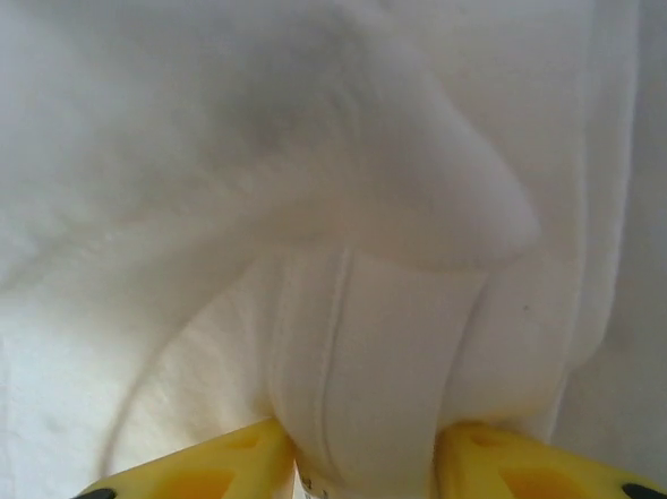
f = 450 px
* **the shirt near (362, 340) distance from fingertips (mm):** 27
